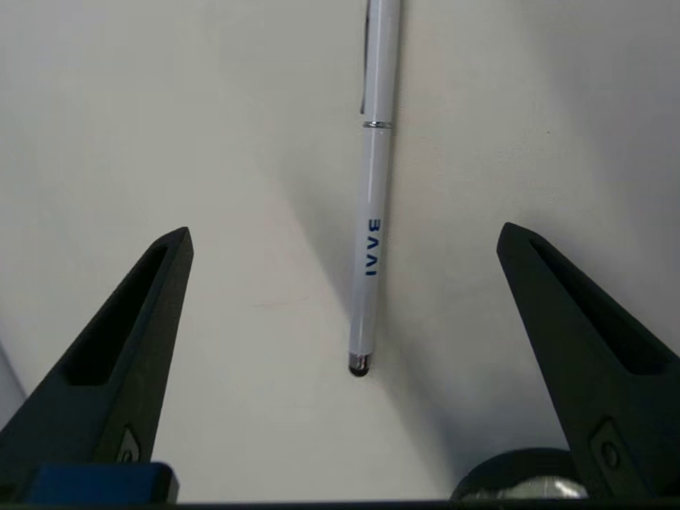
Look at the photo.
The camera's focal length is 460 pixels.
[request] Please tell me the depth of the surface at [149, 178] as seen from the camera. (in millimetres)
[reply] approximately 204 mm
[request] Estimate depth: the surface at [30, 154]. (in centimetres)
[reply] approximately 23.8 cm
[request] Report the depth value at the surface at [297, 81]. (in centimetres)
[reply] approximately 16.3 cm
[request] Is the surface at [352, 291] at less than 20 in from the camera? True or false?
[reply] true
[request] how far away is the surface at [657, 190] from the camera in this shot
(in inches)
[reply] approximately 5.0 in
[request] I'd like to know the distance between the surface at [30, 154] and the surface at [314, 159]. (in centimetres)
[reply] approximately 17.5 cm
